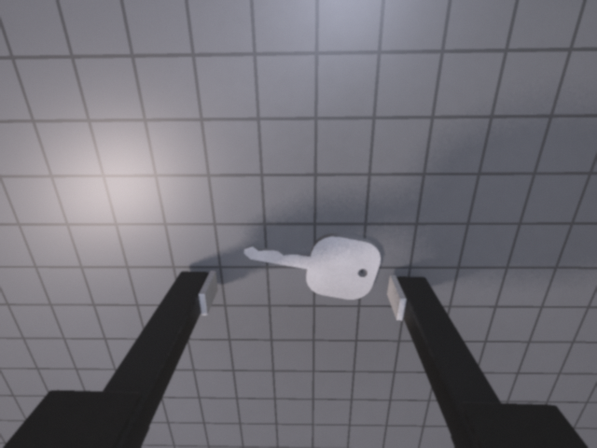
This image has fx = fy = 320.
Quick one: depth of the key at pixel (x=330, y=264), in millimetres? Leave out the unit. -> 129
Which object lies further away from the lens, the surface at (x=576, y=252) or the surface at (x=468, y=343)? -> surface at (x=468, y=343)
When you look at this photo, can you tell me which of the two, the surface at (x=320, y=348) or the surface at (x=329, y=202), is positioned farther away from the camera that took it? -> surface at (x=320, y=348)
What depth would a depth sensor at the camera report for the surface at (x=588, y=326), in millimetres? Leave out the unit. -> 142
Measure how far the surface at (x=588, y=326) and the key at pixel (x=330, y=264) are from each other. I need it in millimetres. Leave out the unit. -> 120
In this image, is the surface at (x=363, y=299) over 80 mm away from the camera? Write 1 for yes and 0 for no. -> 1
